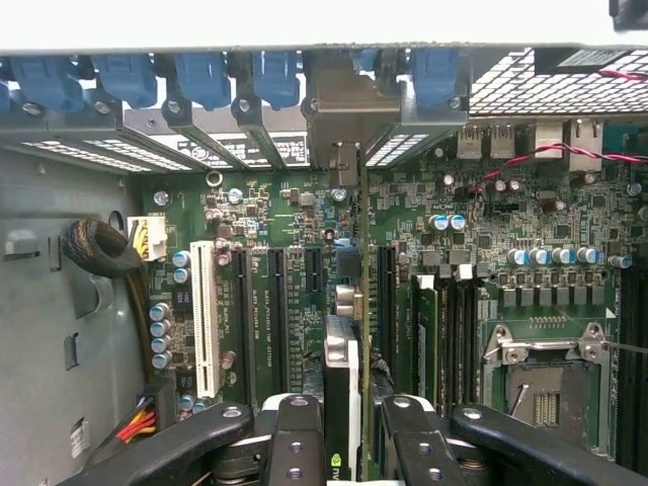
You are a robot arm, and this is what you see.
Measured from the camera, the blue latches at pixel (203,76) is 10 cm away.
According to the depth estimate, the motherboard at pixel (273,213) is 23 cm from the camera.
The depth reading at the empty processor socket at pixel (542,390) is 23 cm.
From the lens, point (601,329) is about 23 cm away.
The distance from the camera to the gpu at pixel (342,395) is 13 cm.
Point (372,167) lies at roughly 22 cm from the camera.
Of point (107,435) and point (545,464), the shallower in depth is point (545,464).
